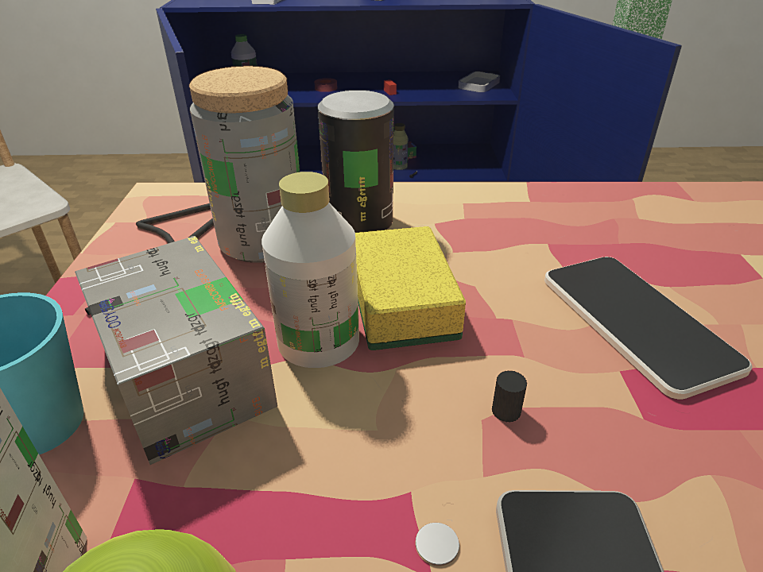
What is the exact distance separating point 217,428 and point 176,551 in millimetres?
133

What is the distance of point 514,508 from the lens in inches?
11.79

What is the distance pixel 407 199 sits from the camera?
0.600m

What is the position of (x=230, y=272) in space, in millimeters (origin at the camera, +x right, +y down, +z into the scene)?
(-132, -12, 494)

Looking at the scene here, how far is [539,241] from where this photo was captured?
0.531 meters

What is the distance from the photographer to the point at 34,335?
1.160ft

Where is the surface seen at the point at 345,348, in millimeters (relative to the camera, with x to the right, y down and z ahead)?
(-26, 44, 398)

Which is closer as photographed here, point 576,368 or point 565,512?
point 565,512

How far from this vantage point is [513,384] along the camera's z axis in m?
0.346

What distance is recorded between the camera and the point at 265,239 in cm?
36.1

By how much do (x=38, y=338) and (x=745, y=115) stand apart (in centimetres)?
340.8

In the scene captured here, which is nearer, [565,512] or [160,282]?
[565,512]

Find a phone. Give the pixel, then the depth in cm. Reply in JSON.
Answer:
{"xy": [648, 328], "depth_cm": 41.7}

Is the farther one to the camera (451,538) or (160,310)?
(160,310)

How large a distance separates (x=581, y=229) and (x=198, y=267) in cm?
36.2

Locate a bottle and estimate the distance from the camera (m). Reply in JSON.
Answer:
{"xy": [311, 275], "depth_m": 0.350}

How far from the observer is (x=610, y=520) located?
294mm

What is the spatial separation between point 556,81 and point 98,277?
1231mm

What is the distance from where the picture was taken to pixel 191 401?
0.325m
